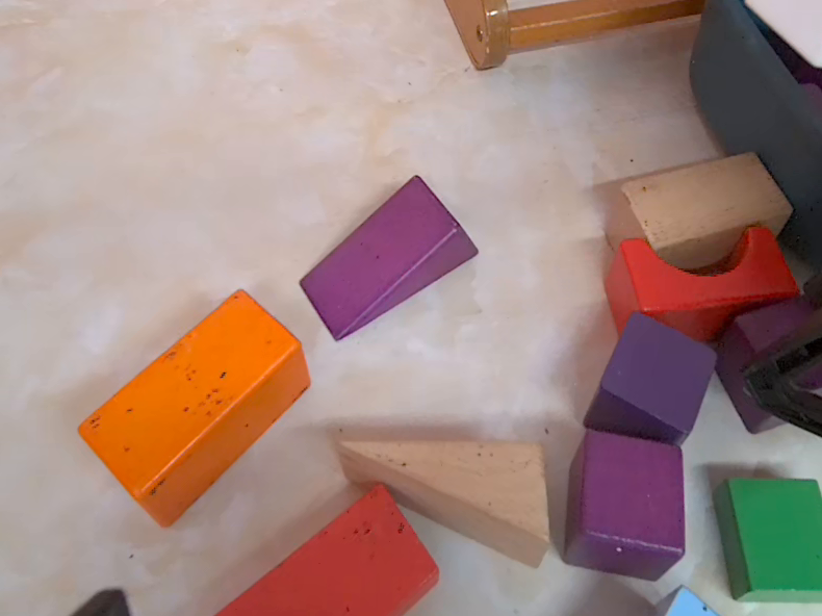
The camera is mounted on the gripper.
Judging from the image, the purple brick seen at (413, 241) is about six centimetres long.
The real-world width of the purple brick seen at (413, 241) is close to three centimetres.
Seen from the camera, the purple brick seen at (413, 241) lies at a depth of twenty-five centimetres.
